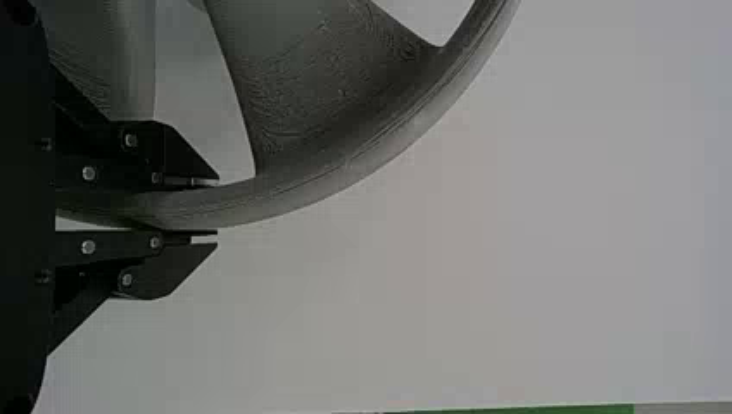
Estimate the distance from the camera to the surface at (296, 49). Answer in cm. Use a full sentence.
=> The z-distance from the camera to the surface at (296, 49) is 13.8 centimeters.
Do you think the surface at (173, 321) or the surface at (389, 94) is closer to the camera? Use a full sentence.
=> The surface at (173, 321) and the surface at (389, 94) differ in depth, and the closer of them is the surface at (389, 94).
Camera-to-surface at (536, 356) range? Answer in cm. Use a full sentence.
=> In camera coordinates, the surface at (536, 356) has a depth of 26.0 centimeters.
From this vantage point, how far off is the surface at (346, 195)? Answer in cm. Use a full sentence.
=> Measured from the camera, the surface at (346, 195) is 25.9 centimeters away.
Check which of the surface at (701, 38) and the surface at (460, 78) is farther from the camera. Use a full sentence.
=> Between the surface at (460, 78) and the surface at (701, 38), the one that lies farther from the camera is the surface at (701, 38).
How far apart, point to point, are the surface at (346, 195) and the surface at (460, 78)? Answer in cm. Use a full sentence.
=> A straight line from the surface at (346, 195) to the surface at (460, 78) would be 14.9 centimeters long.
